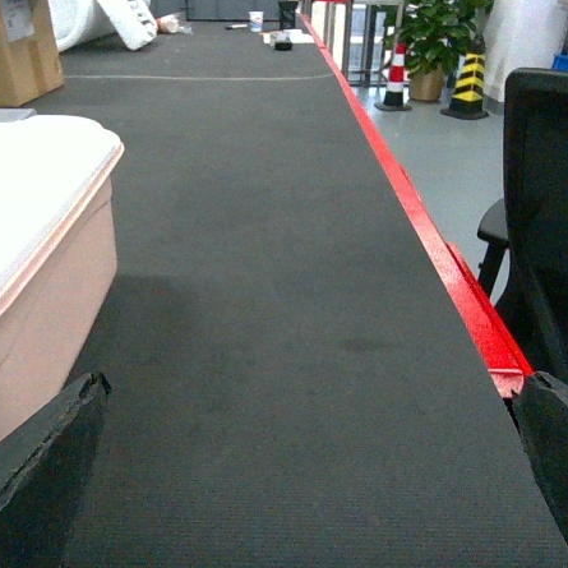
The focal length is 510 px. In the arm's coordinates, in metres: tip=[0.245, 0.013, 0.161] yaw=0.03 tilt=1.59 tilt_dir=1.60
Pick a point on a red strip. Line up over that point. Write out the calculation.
Red strip: pixel (498, 347)
Where the gripper would land: below the picture
Error right in the picture: about 0.193 m
Error up in the picture: about 0.286 m
Picture right, in the arm's axes = (cos(yaw), sin(yaw)) = (cos(0.03), sin(0.03)) = (1.000, 0.030)
Picture up, in the arm's axes = (-sin(yaw), cos(yaw)) = (-0.030, 1.000)
Move = error right * picture right + error up * picture up = 0.193 * (1.000, 0.030) + 0.286 * (-0.030, 1.000) = (0.184, 0.292) m
Target = tip + move = (0.245, 0.013) + (0.184, 0.292) = (0.429, 0.305) m
Length of the move = sqrt(0.184^2 + 0.292^2) = 0.345 m
Lined up already (within 0.02 m)? 0.345 >= 0.02, so no
